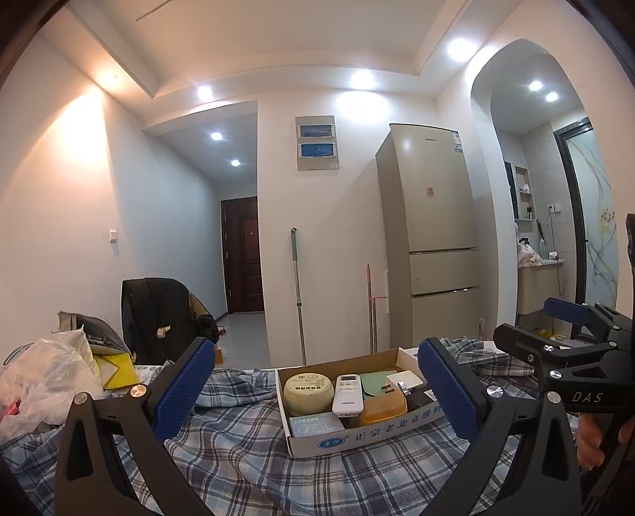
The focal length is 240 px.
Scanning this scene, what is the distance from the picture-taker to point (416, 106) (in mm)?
1794

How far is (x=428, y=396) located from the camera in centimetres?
29.7

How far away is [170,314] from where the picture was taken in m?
1.280

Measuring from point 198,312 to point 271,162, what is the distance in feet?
4.058

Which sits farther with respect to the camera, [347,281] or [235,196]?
[235,196]

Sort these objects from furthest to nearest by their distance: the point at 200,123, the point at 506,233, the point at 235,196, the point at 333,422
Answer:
the point at 235,196 → the point at 200,123 → the point at 506,233 → the point at 333,422

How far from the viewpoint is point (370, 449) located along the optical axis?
228mm

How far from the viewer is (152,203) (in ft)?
6.949

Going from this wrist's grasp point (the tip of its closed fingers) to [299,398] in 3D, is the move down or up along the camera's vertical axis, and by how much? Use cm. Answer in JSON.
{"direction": "down", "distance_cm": 14.3}

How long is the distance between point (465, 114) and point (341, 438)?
7.388 ft

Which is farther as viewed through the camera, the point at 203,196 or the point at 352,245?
the point at 203,196

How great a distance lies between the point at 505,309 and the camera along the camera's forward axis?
4.687 ft

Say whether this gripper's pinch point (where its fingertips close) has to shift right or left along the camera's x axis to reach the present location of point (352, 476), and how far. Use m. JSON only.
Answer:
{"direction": "right", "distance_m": 0.037}

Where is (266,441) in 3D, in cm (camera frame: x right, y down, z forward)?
(-6.5, 22.3, 25.2)

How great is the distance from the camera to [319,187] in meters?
1.796

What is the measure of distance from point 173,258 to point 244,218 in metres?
2.010

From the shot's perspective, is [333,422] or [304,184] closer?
[333,422]

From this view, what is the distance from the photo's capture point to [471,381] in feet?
0.240

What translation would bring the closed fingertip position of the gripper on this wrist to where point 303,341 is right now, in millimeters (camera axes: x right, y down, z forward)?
(-100, 513, 1632)

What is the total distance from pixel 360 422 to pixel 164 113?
8.900 feet

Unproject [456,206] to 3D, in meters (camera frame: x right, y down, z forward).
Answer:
(0.872, -0.385, 1.316)

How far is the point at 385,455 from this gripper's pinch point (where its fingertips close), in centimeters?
21.3

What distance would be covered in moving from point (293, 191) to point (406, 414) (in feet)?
5.748

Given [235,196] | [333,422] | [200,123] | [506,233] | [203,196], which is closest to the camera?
[333,422]

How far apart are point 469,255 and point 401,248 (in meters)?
0.459

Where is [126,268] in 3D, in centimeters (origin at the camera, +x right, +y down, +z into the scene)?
(-169.1, 0.7, 167.1)

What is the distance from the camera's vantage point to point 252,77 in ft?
4.964
